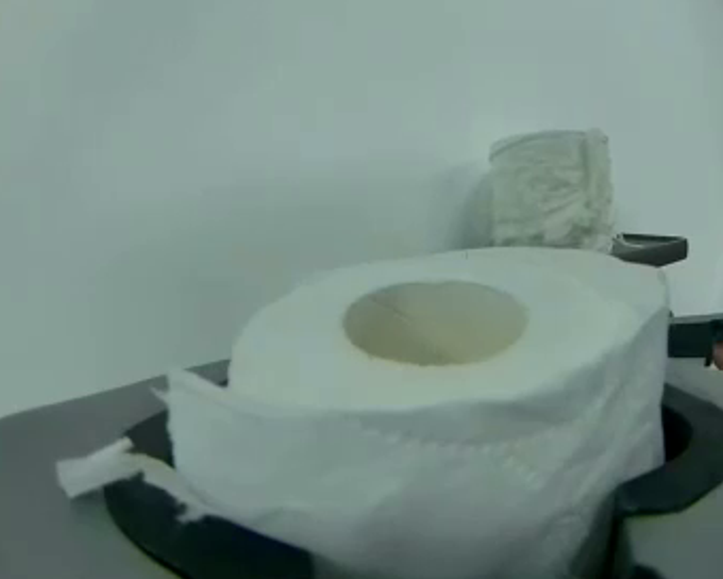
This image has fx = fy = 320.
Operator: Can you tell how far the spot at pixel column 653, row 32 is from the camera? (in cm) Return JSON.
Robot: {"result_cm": 28.4}
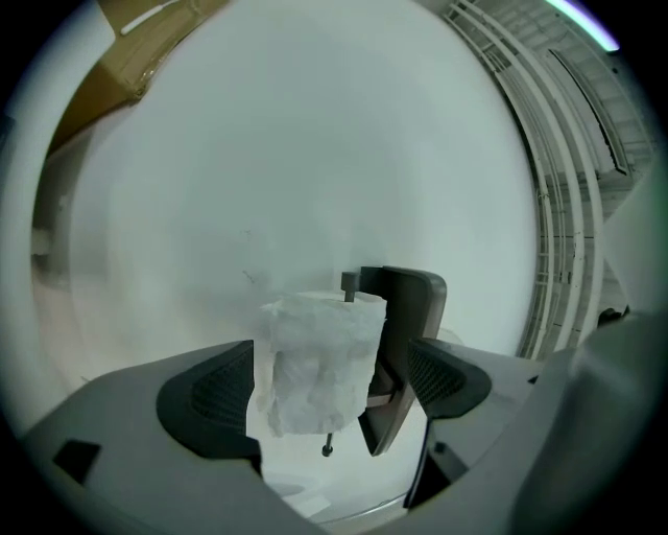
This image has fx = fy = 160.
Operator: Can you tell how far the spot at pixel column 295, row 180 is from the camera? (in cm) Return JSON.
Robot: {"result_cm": 16.4}
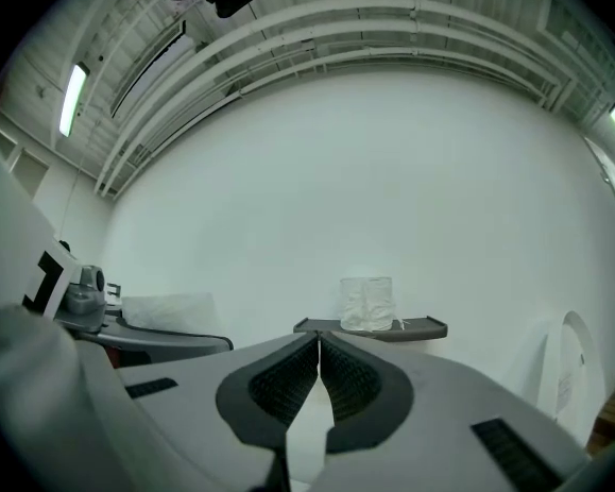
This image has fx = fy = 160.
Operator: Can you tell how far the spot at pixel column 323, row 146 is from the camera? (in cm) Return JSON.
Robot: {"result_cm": 56.3}
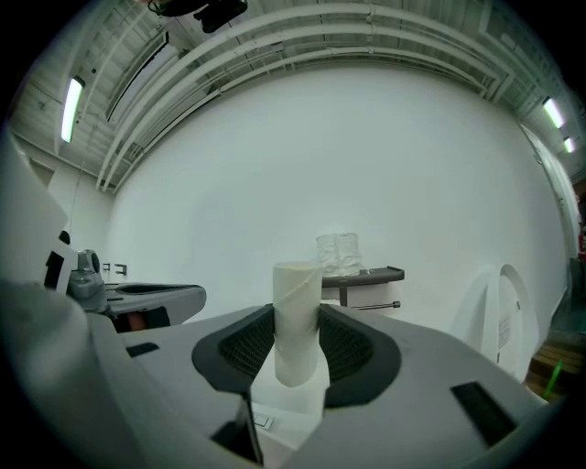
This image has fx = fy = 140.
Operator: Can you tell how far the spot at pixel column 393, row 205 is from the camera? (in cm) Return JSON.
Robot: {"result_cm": 38.6}
